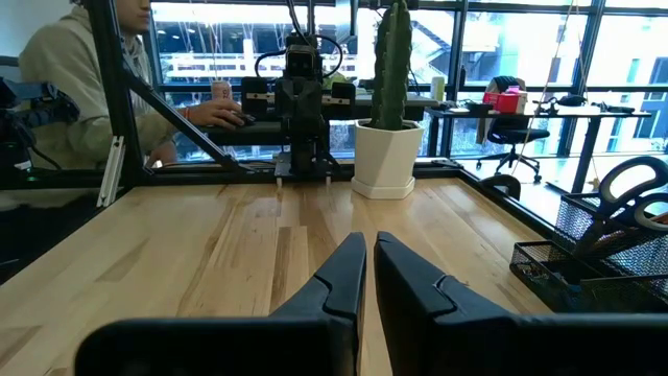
Relative to the TCP, is the scissors at pixel <631, 217> off to the right? -> yep
Lateral offset, tool tip to the blue handle at pixel <613, 203>? Give it in millimetres. Roughly is fine. Number only. Positive means right. -> 266
Compute the distance along the gripper's forward axis from the finger tips to the blue handle at pixel <613, 203>. Give it in millimetres. Roughly is fine. Number only. -> 221
